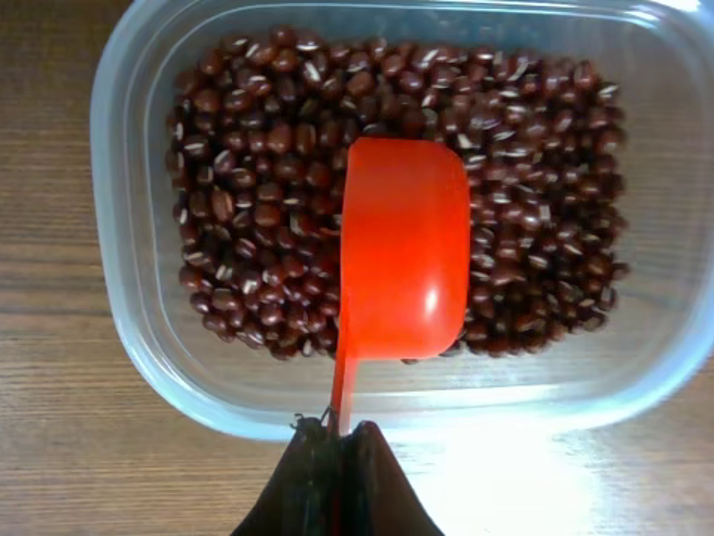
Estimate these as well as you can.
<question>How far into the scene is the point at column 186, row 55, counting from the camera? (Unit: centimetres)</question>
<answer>11.4 cm.</answer>
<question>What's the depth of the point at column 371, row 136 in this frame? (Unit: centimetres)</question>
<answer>13.4 cm.</answer>
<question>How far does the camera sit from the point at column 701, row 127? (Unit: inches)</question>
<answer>7.6 in.</answer>
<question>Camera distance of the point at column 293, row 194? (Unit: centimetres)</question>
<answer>13.2 cm.</answer>
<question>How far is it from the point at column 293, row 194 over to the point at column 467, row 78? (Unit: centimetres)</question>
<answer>6.0 cm.</answer>
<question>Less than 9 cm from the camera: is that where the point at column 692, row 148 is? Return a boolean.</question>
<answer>False</answer>
